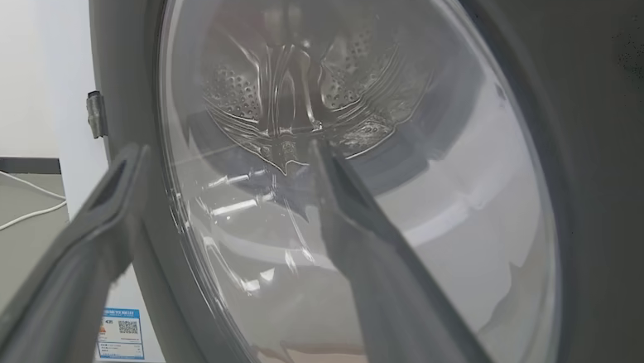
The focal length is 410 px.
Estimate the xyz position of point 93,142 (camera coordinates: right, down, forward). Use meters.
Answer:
(-0.250, -0.039, 0.412)

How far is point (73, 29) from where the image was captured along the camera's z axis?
0.348m

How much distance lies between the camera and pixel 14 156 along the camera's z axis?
3.259 feet

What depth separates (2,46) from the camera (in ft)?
2.733

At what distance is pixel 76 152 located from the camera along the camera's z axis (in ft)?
1.365

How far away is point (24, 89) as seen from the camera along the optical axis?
2.952 ft

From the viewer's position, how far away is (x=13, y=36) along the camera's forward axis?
2.708 feet

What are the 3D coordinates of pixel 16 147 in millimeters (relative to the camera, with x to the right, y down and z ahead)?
(-836, -84, 980)

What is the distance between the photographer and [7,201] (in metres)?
0.920

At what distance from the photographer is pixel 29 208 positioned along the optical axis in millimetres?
911

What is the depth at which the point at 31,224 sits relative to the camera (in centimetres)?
86.9
